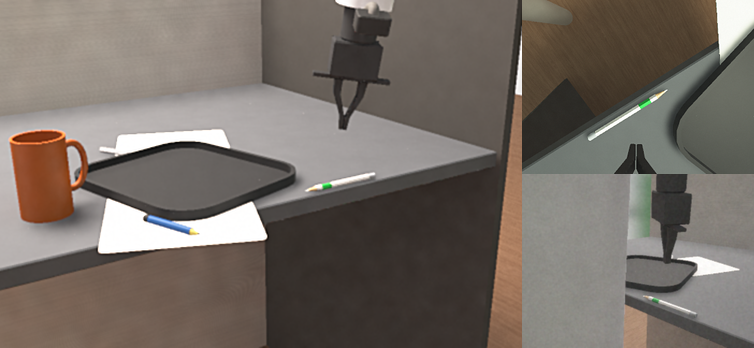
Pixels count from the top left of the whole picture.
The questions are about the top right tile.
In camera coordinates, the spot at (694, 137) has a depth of 29.5 cm.
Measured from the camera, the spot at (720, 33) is 25.3 cm away.
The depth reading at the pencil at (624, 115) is 26.4 cm.
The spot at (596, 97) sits 116.4 cm from the camera.
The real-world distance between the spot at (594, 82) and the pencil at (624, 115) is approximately 90.9 cm.
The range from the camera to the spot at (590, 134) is 26.8 cm.
